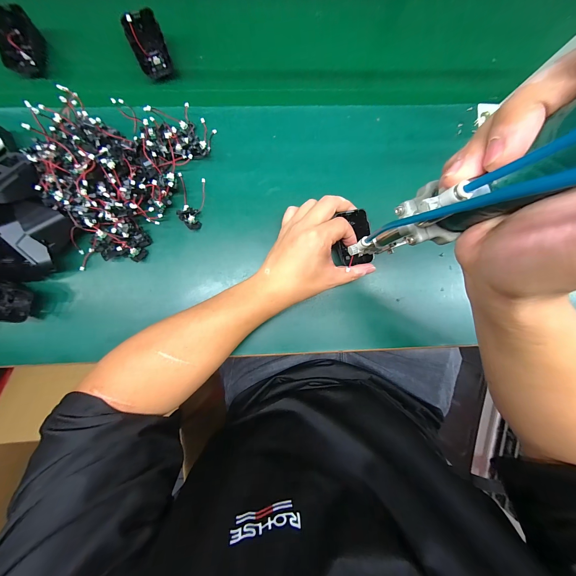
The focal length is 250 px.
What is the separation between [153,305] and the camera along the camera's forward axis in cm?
34.1

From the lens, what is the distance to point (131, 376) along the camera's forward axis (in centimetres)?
25.0

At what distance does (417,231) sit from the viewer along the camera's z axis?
173 millimetres

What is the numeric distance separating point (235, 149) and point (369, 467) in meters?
0.425

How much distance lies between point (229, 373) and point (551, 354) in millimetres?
484

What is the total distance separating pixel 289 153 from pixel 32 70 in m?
0.365

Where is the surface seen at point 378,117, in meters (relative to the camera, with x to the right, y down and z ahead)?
(0.127, -0.238, 0.343)

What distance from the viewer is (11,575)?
0.490ft

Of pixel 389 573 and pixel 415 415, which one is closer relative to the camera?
pixel 389 573

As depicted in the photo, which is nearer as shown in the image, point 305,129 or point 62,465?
point 62,465

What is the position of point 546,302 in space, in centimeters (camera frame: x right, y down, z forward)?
(14.5, 0.8, 13.8)

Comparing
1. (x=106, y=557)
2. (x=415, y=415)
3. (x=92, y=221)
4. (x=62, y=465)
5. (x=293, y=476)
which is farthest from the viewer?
(x=415, y=415)

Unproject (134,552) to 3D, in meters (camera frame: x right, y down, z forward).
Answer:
(-0.107, 0.185, 0.172)

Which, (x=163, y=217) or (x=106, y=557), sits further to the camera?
(x=163, y=217)

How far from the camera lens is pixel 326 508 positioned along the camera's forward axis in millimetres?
229

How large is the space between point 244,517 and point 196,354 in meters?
0.154

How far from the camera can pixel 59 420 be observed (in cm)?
22.7

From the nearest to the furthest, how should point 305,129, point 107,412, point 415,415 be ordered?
point 107,412, point 305,129, point 415,415

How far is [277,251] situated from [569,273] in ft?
0.750

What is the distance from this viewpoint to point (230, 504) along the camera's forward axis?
23.1cm

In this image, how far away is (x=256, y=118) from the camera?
0.345 m

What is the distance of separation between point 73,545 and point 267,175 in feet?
1.297

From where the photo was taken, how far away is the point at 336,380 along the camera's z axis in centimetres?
41.2
